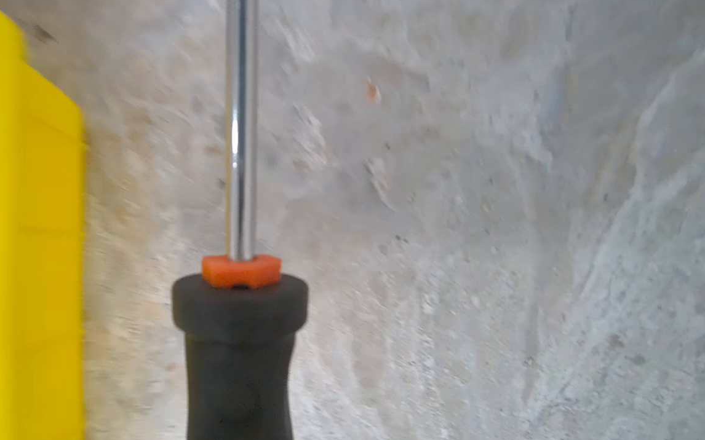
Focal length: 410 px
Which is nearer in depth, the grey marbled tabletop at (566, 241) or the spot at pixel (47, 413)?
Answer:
The spot at pixel (47, 413) is nearer.
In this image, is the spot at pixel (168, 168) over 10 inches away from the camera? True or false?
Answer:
false
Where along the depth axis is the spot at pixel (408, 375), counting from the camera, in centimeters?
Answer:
22.4 centimeters, roughly.
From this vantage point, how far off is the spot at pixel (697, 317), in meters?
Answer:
The spot at pixel (697, 317) sits about 0.247 meters away.
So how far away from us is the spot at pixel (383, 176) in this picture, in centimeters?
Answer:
It's roughly 22.8 centimeters from the lens.
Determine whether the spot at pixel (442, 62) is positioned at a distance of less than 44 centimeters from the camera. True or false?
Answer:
true
